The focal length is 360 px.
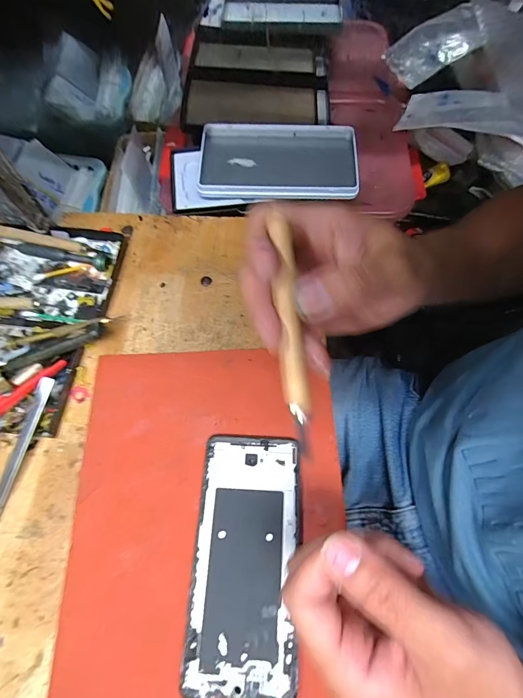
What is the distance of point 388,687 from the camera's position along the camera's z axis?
154 millimetres

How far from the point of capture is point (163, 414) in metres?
0.300

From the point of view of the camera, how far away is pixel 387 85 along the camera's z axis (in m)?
0.476

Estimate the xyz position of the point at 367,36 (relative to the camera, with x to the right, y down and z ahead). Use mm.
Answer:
(144, -423, 484)

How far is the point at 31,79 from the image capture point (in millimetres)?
562

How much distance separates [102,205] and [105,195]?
0.048ft

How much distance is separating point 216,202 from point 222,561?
1.137 ft

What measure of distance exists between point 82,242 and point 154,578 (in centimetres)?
30.4

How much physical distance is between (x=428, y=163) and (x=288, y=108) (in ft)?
0.732

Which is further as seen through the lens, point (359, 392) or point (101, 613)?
point (359, 392)

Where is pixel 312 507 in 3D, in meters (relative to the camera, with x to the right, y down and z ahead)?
(0.038, 0.118, 0.271)

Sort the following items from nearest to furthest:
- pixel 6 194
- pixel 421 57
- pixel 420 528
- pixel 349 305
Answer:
pixel 349 305, pixel 6 194, pixel 420 528, pixel 421 57

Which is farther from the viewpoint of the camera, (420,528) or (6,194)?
(420,528)

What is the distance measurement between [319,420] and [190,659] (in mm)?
175

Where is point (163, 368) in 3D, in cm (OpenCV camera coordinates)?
(-8.5, 1.7, 31.8)

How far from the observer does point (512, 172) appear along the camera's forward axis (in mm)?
444

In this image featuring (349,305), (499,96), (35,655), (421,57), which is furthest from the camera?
(421,57)

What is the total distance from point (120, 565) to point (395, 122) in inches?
22.11

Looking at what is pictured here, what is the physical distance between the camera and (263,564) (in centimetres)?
25.0

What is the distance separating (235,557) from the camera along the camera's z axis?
0.252 meters

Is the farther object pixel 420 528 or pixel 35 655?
pixel 420 528

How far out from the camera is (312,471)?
0.280 meters

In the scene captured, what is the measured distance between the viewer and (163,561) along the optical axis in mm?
257
